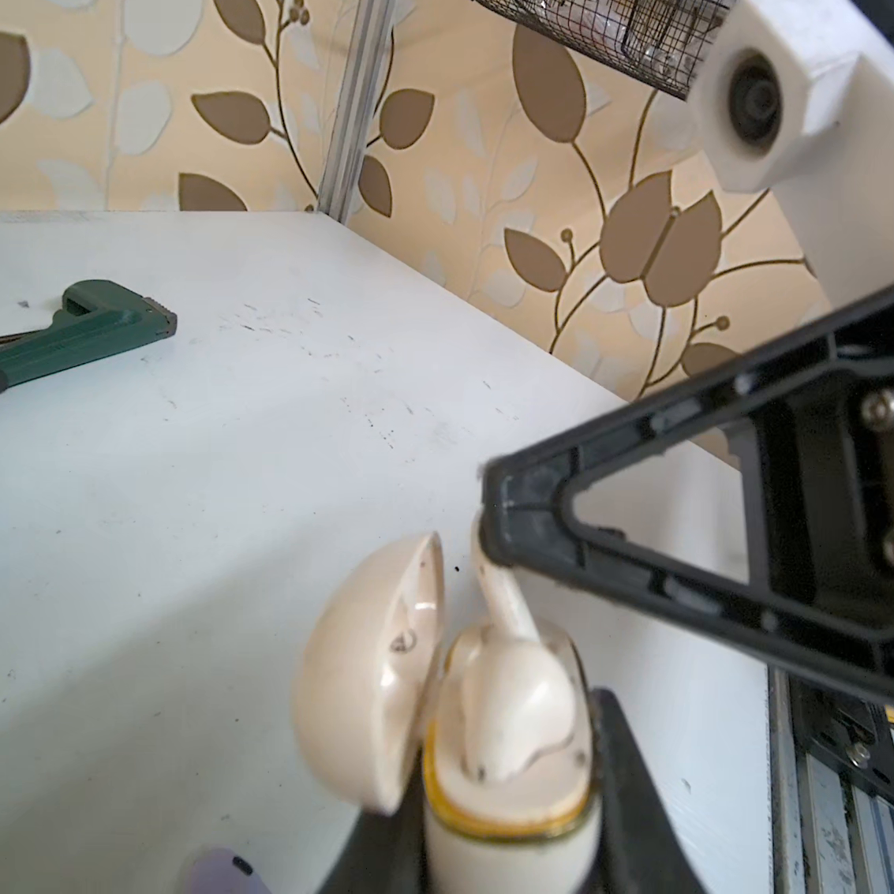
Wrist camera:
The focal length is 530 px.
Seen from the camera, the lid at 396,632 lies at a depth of eight centimetres.
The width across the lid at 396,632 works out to two centimetres.
